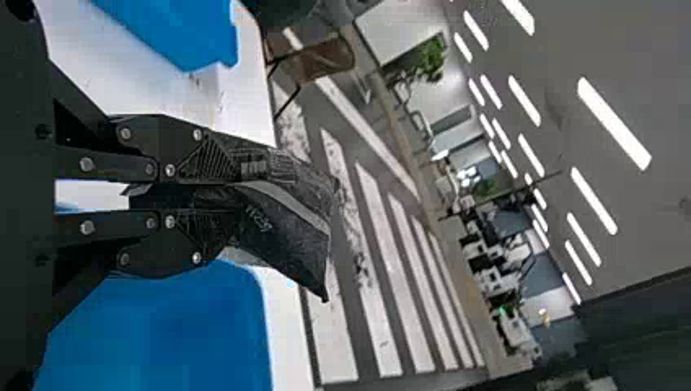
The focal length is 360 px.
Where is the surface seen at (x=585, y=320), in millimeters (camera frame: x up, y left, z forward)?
(-448, -837, 1245)

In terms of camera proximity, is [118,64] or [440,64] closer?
[118,64]

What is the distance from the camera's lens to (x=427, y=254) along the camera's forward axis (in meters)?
5.06

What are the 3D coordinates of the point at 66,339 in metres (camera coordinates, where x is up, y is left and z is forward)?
(-0.101, 0.196, 0.242)

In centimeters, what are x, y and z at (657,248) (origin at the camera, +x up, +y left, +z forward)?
(-59.6, -337.0, 384.6)

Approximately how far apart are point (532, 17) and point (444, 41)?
8.477ft

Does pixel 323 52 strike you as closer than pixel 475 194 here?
Yes

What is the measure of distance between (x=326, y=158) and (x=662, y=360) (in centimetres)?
261.6

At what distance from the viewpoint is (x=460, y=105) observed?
6895mm

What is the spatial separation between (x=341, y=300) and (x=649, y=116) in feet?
10.42

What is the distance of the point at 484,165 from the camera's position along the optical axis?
6881 millimetres

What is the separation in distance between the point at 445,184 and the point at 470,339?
3091mm

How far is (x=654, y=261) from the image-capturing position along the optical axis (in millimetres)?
3988

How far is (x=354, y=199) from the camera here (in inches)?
134.65

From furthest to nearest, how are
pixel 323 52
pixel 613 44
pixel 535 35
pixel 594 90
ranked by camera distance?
pixel 535 35 → pixel 594 90 → pixel 613 44 → pixel 323 52

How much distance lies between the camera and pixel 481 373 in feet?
15.62

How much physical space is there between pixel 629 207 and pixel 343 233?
3.52m

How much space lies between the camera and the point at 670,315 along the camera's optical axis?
3.737 ft

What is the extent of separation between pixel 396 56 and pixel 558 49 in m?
3.41

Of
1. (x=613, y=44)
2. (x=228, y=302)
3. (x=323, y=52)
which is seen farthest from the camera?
(x=613, y=44)

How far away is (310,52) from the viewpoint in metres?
2.01

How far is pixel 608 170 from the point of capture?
4161mm

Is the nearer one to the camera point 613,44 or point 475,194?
point 613,44
